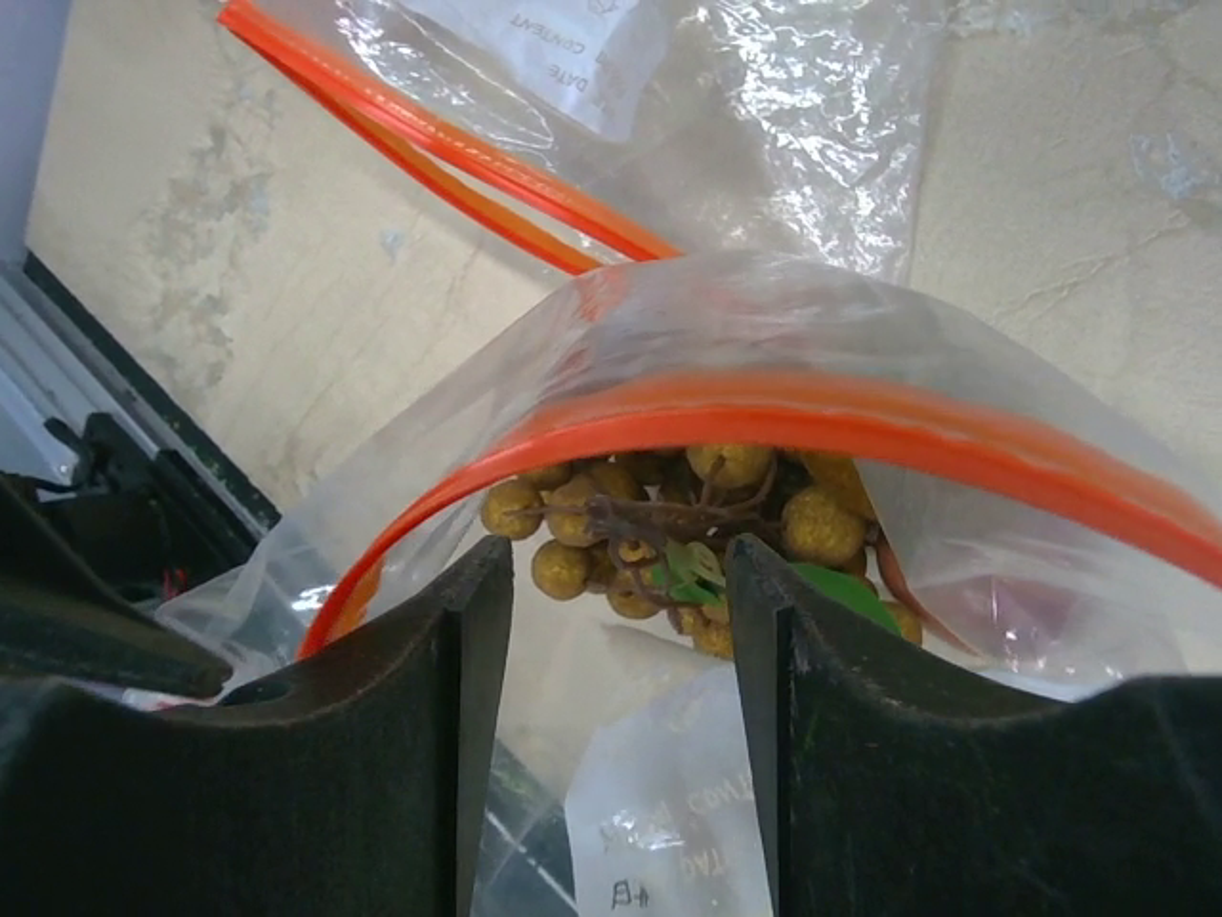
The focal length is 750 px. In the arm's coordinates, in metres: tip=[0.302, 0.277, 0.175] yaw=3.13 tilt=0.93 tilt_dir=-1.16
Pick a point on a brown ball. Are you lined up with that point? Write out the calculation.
Brown ball: at (821, 533)
Spot straight below the gripper: (777, 496)
Error right in the image ≈ 0.017 m
Error up in the image ≈ -0.010 m
Image right, in the arm's axes = (cos(yaw), sin(yaw)) = (cos(3.13), sin(3.13)) = (-1.000, 0.012)
Image up, in the arm's axes = (-sin(yaw), cos(yaw)) = (-0.012, -1.000)
Move = error right × image right + error up × image up = 0.017 × (-1.000, 0.012) + (-0.010) × (-0.012, -1.000) = (-0.017, 0.010) m
Goal = tip + move = (0.302, 0.277) + (-0.017, 0.010) = (0.285, 0.287) m
Distance to move = √((-0.017)² + 0.010²) = 0.01972 m
Lined up (within 0.02 m)? 0.01972 < 0.02, so yes
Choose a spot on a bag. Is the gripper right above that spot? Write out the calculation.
Bag: at (669, 128)
Spot straight below the gripper: (777, 496)
Error right in the image ≈ -0.064 m
Error up in the image ≈ 0.142 m
Image right, in the arm's axes = (cos(yaw), sin(yaw)) = (cos(3.13), sin(3.13)) = (-1.000, 0.012)
Image up, in the arm's axes = (-sin(yaw), cos(yaw)) = (-0.012, -1.000)
Move = error right × image right + error up × image up = -0.064 × (-1.000, 0.012) + 0.142 × (-0.012, -1.000) = (0.062, -0.143) m
Goal = tip + move = (0.302, 0.277) + (0.062, -0.143) = (0.364, 0.134) m
Distance to move = √(0.062² + (-0.143)²) = 0.156 m
Lined up (within 0.02 m)? 0.156 ≥ 0.02, so no
